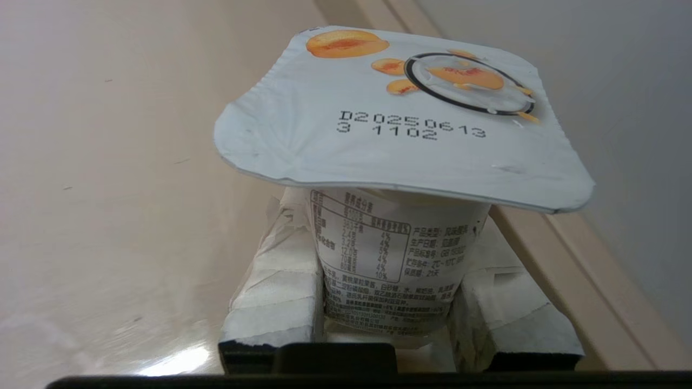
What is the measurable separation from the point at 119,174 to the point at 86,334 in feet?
0.179

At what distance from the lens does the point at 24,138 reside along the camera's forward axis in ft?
0.414

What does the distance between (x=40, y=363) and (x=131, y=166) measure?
6.6 cm

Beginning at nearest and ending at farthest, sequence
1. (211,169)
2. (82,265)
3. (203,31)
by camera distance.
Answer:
(82,265)
(211,169)
(203,31)

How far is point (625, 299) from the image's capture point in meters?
0.113

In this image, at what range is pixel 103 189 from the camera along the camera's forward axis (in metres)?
0.123

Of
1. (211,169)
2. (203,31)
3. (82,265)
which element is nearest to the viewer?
(82,265)

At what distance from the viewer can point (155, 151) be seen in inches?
5.28

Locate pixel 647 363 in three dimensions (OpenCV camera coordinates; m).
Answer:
(0.088, 0.049, 0.103)

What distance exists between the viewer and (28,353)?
96 mm

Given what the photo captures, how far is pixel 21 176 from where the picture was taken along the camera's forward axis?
119 mm

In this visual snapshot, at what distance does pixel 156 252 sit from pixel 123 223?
0.016 metres

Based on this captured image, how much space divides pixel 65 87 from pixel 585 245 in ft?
0.671

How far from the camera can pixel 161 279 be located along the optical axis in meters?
0.112

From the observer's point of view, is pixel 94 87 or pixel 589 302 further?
pixel 94 87

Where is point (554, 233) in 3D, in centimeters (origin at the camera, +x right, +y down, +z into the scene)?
(7.1, 1.2, 12.0)

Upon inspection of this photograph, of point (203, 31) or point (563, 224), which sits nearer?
point (563, 224)

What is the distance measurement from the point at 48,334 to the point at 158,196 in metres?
0.050

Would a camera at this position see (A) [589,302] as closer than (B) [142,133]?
Yes

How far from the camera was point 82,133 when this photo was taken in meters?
0.132

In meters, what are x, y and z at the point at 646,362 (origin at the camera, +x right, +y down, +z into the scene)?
(0.088, 0.049, 0.104)

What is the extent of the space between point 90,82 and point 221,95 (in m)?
0.051

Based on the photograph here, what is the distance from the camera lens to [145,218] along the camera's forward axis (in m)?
0.121
